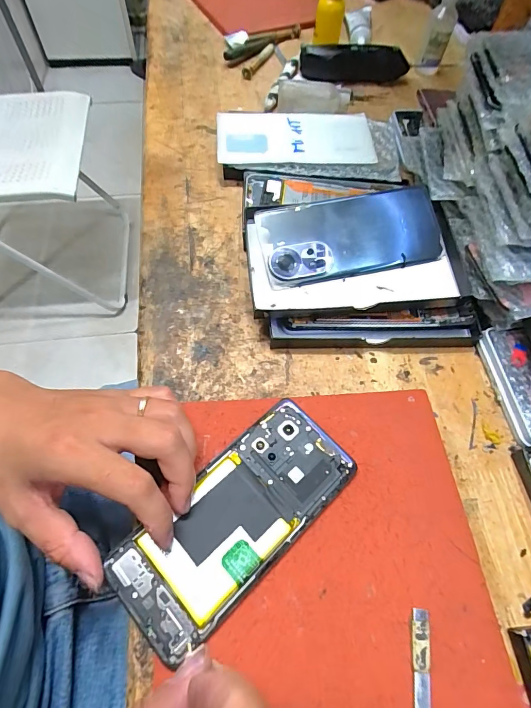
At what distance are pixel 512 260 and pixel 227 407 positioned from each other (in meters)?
0.234

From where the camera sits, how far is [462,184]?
0.335 metres

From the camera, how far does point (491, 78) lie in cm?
28.3

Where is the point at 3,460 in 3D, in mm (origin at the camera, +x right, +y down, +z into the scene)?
(-153, 62, 228)

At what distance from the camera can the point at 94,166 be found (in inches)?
52.02

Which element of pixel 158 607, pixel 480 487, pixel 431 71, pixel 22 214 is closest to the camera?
pixel 158 607

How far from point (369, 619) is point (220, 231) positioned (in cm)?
33.2

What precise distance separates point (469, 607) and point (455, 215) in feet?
1.010

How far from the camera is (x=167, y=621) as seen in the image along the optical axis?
0.727 feet

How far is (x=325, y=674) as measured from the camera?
0.716 ft

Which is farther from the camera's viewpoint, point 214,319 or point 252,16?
point 252,16

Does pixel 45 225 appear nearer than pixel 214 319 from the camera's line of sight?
No

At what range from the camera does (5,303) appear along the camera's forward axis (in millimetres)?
1111

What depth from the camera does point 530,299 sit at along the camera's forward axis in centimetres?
29.5

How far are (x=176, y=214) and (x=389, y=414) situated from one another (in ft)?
0.903

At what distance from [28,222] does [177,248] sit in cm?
111.1

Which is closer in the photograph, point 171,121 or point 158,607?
point 158,607

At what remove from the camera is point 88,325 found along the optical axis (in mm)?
1138

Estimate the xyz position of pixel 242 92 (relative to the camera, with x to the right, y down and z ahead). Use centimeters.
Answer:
(-2.9, -32.2, 48.0)

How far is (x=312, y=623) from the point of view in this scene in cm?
23.0

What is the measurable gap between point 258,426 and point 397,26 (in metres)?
0.637

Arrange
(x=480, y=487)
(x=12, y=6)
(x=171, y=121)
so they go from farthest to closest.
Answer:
(x=12, y=6) → (x=171, y=121) → (x=480, y=487)

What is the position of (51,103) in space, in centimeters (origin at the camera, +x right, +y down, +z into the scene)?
(-47.7, -55.7, 86.9)
